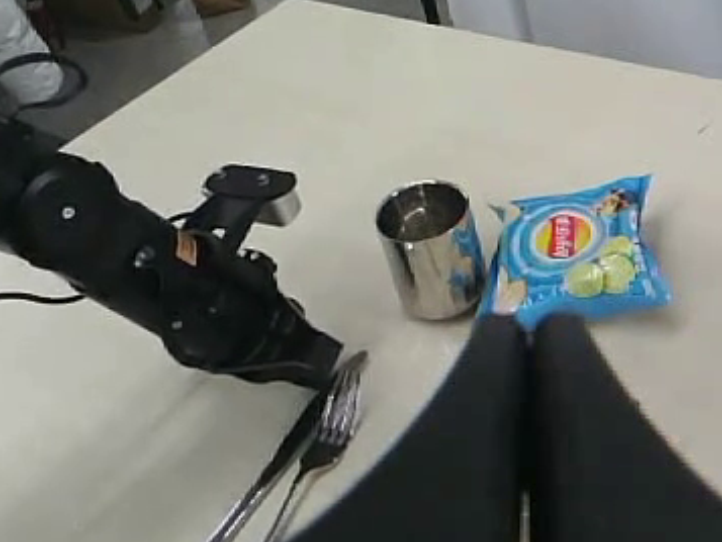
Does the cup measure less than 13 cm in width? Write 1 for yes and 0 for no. 1
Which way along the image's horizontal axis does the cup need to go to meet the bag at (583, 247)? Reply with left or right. Right
